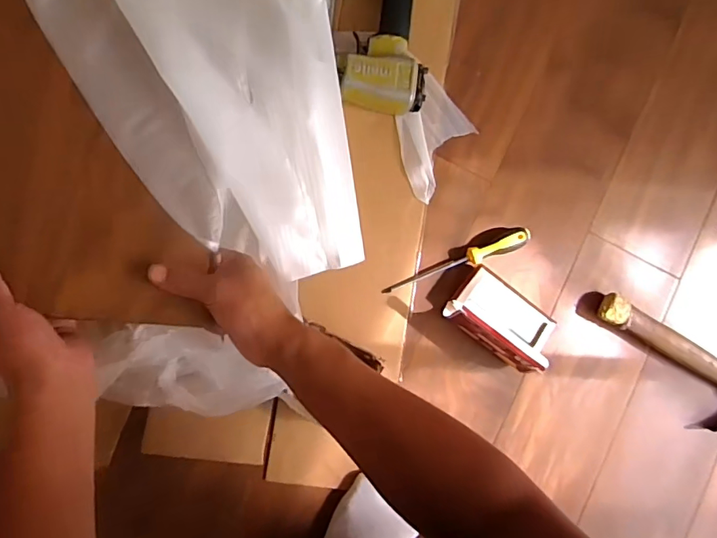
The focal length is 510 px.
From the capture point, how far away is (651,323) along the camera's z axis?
0.663 meters

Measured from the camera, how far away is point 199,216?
1.582 feet

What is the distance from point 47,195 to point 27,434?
209 millimetres

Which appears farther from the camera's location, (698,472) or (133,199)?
(698,472)

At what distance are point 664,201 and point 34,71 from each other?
77.4 cm

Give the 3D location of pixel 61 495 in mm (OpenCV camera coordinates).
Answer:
(-226, 173, 391)

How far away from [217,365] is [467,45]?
20.73 inches

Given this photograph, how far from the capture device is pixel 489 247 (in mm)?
656

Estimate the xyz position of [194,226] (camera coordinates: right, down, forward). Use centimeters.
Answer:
(-15.4, -4.0, 48.0)

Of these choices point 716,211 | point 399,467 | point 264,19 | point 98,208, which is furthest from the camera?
point 716,211

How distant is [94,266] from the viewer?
0.454 metres

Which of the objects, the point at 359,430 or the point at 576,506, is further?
the point at 576,506

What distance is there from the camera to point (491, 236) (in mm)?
667

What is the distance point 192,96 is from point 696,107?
666mm

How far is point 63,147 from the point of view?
0.477 m

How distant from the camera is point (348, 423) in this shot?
1.431 feet

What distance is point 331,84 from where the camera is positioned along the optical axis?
0.533 metres

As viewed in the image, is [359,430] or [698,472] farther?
[698,472]

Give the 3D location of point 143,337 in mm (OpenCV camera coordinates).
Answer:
(-195, 62, 463)

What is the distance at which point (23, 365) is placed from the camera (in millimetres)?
402

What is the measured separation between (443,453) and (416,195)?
0.357 meters

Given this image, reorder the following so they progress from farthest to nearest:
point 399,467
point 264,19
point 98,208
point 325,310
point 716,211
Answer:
point 716,211, point 325,310, point 264,19, point 98,208, point 399,467

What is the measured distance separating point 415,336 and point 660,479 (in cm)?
38.4
